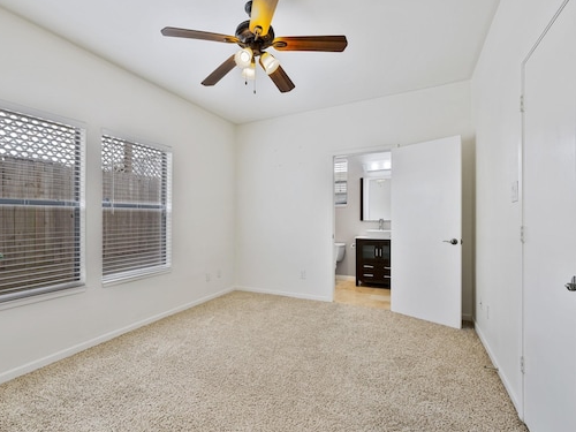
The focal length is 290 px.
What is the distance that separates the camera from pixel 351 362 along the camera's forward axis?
237 centimetres

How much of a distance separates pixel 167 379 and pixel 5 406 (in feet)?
3.15

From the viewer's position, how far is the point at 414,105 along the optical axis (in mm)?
3734

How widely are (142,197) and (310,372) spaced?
2.42m

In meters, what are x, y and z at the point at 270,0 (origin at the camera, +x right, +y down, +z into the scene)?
(-0.12, -1.24, 1.73)

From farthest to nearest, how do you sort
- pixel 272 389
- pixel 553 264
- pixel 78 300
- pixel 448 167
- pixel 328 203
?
pixel 328 203 > pixel 448 167 > pixel 78 300 > pixel 272 389 > pixel 553 264

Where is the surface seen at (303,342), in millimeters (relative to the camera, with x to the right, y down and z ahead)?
(127, 1183, 2718)

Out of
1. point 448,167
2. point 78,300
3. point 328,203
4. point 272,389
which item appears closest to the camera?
point 272,389

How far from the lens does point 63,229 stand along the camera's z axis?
2323 millimetres

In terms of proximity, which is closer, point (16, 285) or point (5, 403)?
point (5, 403)

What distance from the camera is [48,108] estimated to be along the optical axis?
220 centimetres

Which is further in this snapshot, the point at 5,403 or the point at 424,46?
the point at 424,46

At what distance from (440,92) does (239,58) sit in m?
2.63

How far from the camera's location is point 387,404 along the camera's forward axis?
6.01 feet

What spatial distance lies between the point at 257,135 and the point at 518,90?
10.8 feet

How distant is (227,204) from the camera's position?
14.8 feet

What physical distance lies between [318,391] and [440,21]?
9.46ft

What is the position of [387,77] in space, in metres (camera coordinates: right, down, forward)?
(1.05, -1.49, 3.34)

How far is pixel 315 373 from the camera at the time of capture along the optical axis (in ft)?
7.11

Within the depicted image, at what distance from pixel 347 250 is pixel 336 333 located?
3.01 m

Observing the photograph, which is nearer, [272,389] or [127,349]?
[272,389]

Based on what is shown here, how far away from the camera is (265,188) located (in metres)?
4.51

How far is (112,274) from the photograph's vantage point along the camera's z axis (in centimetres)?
272
